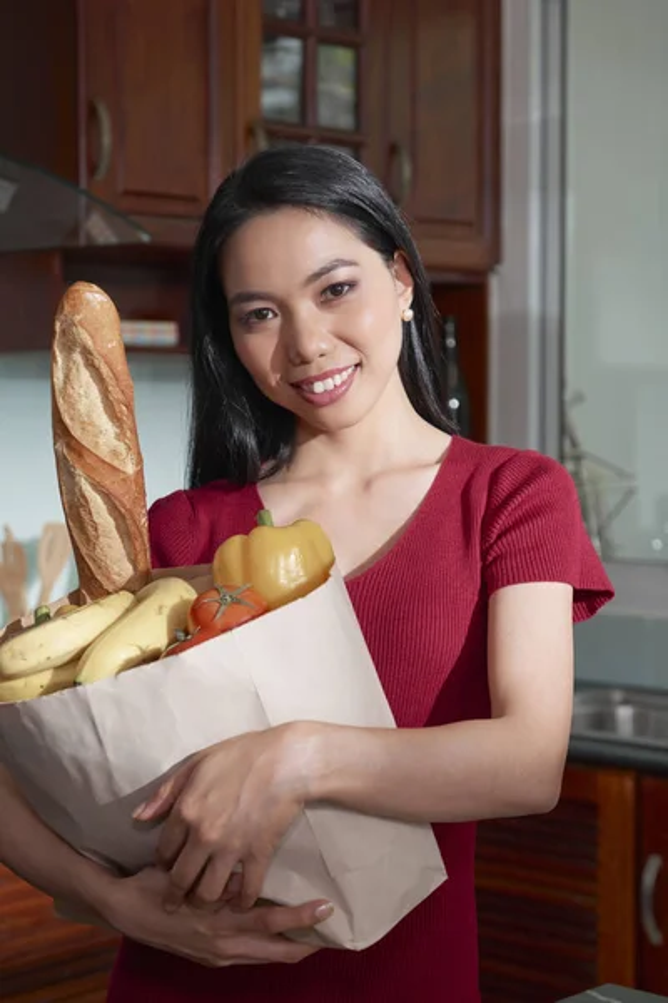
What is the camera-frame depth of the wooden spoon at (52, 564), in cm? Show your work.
Opposite edges: (50, 522), (49, 603)
Real size across the view: about 15.3 cm
Size in pixels = sqrt((50 - 49)^2 + (603 - 522)^2) = 81 px
Focal length: about 1480 px
Depth = focal length * real size / size in pixels = 1480 * 15.3 / 81 = 279.6 cm
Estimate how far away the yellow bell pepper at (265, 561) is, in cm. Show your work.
Opposite edges: (212, 562), (334, 562)
Real size across the view: about 8.7 cm
Size in pixels = 334 - 212 = 122 px
Depth = focal length * real size / size in pixels = 1480 * 8.7 / 122 = 105.5 cm
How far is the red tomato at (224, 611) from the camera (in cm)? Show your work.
Opposite edges: (190, 612), (268, 608)
Real size across the view: about 5.3 cm
Size in pixels = sqrt((268 - 190)^2 + (612 - 608)^2) = 78 px
Depth = focal length * real size / size in pixels = 1480 * 5.3 / 78 = 100.6 cm
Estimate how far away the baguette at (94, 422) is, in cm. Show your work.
Opposite edges: (77, 282), (117, 591)
Real size across the view: about 24.3 cm
Size in pixels = sqrt((117 - 77)^2 + (591 - 282)^2) = 312 px
Depth = focal length * real size / size in pixels = 1480 * 24.3 / 312 = 115.3 cm
